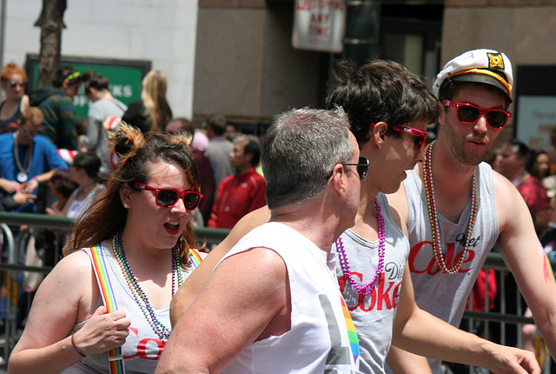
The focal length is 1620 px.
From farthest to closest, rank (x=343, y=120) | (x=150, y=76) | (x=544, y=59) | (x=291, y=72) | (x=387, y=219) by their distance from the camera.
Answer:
1. (x=291, y=72)
2. (x=544, y=59)
3. (x=150, y=76)
4. (x=387, y=219)
5. (x=343, y=120)

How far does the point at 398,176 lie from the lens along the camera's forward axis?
576 cm

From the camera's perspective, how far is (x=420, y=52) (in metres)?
26.7

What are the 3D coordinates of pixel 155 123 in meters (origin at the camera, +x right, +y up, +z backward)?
(-1.23, 0.64, -16.27)

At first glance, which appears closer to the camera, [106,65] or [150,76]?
[150,76]

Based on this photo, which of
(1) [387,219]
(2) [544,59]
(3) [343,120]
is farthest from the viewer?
(2) [544,59]

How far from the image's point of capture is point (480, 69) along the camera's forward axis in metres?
6.71

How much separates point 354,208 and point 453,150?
8.11 ft

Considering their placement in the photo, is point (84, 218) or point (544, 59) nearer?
point (84, 218)

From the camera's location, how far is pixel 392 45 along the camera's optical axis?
1035 inches

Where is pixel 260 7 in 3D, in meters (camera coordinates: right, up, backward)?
(-0.28, 2.85, -25.69)

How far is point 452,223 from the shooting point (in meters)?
6.90

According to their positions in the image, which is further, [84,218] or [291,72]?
[291,72]

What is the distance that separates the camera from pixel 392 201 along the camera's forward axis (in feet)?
21.5

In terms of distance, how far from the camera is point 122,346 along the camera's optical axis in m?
5.88

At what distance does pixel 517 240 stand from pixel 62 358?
2226 millimetres

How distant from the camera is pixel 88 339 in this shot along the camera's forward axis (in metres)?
5.61

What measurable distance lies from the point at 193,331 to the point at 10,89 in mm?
14739

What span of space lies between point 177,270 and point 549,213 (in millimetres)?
7367

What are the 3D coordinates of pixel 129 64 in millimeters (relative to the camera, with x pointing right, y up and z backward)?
(-2856, 2340, -31000)

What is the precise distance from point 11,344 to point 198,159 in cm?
637

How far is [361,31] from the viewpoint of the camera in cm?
1333

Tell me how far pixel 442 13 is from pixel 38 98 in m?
11.6
